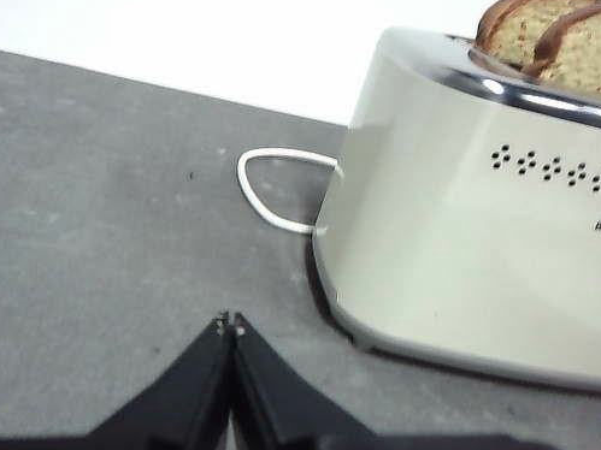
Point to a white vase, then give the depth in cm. I can't answer that: there isn't a white vase in the photo.
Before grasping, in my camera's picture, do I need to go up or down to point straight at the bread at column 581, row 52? up
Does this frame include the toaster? yes
